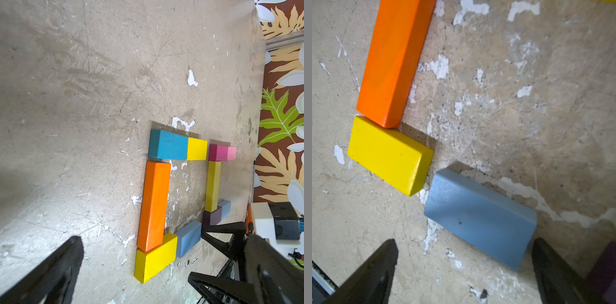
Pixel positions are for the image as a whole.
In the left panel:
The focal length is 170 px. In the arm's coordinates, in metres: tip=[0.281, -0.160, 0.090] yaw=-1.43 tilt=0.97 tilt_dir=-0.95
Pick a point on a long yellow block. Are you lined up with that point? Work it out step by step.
Long yellow block: at (213, 185)
Spot straight below the gripper: (92, 208)
Gap right in the image ≈ 0.224 m
Gap up in the image ≈ -0.030 m (measured parallel to the ground, though from here the point appears above the landing spot)
Image right, in the arm's axes = (cos(yaw), sin(yaw)) = (cos(-1.43), sin(-1.43)) = (0.140, -0.990)
Image up, in the arm's axes = (-sin(yaw), cos(yaw)) = (0.990, 0.140)
Move = gap right × image right + gap up × image up = 0.224 × (0.140, -0.990) + (-0.030) × (0.990, 0.140) = (0.002, -0.226) m
Target = tip + move = (0.281, -0.160) + (0.002, -0.226) = (0.283, -0.386) m
Length of the move = √(0.002² + (-0.226)²) = 0.226 m
Lined up (within 0.02 m)? 0.226 ≥ 0.02, so no
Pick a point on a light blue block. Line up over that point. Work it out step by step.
Light blue block: at (187, 238)
Spot straight below the gripper: (92, 208)
Gap right in the image ≈ 0.135 m
Gap up in the image ≈ -0.085 m
Image right, in the arm's axes = (cos(yaw), sin(yaw)) = (cos(-1.43), sin(-1.43)) = (0.140, -0.990)
Image up, in the arm's axes = (-sin(yaw), cos(yaw)) = (0.990, 0.140)
Move = gap right × image right + gap up × image up = 0.135 × (0.140, -0.990) + (-0.085) × (0.990, 0.140) = (-0.065, -0.146) m
Target = tip + move = (0.281, -0.160) + (-0.065, -0.146) = (0.216, -0.306) m
Length of the move = √((-0.065)² + (-0.146)²) = 0.160 m
Lined up to begin with (within 0.02 m)? 0.160 ≥ 0.02, so no
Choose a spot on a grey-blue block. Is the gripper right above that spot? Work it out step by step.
Grey-blue block: at (224, 209)
Spot straight below the gripper: (92, 208)
Gap right in the image ≈ 0.288 m
Gap up in the image ≈ -0.095 m
Image right, in the arm's axes = (cos(yaw), sin(yaw)) = (cos(-1.43), sin(-1.43)) = (0.140, -0.990)
Image up, in the arm's axes = (-sin(yaw), cos(yaw)) = (0.990, 0.140)
Move = gap right × image right + gap up × image up = 0.288 × (0.140, -0.990) + (-0.095) × (0.990, 0.140) = (-0.054, -0.298) m
Target = tip + move = (0.281, -0.160) + (-0.054, -0.298) = (0.227, -0.458) m
Length of the move = √((-0.054)² + (-0.298)²) = 0.303 m
Lined up (within 0.02 m)? 0.303 ≥ 0.02, so no
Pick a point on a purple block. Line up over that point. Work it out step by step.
Purple block: at (210, 219)
Spot straight below the gripper: (92, 208)
Gap right in the image ≈ 0.217 m
Gap up in the image ≈ -0.088 m
Image right, in the arm's axes = (cos(yaw), sin(yaw)) = (cos(-1.43), sin(-1.43)) = (0.140, -0.990)
Image up, in the arm's axes = (-sin(yaw), cos(yaw)) = (0.990, 0.140)
Move = gap right × image right + gap up × image up = 0.217 × (0.140, -0.990) + (-0.088) × (0.990, 0.140) = (-0.057, -0.227) m
Target = tip + move = (0.281, -0.160) + (-0.057, -0.227) = (0.224, -0.387) m
Length of the move = √((-0.057)² + (-0.227)²) = 0.234 m
Lined up to begin with (within 0.02 m)? 0.234 ≥ 0.02, so no
